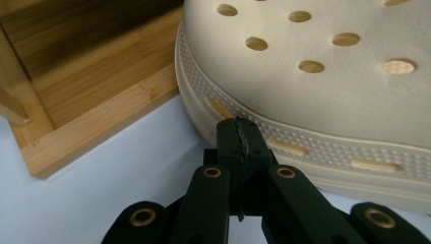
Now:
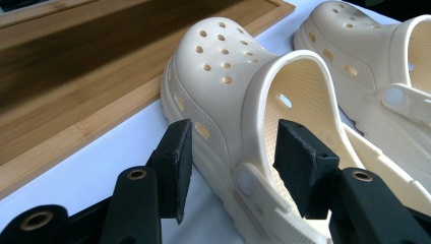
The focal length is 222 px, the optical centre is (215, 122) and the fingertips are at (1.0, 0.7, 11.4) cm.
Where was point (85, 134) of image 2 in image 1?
[151, 97]
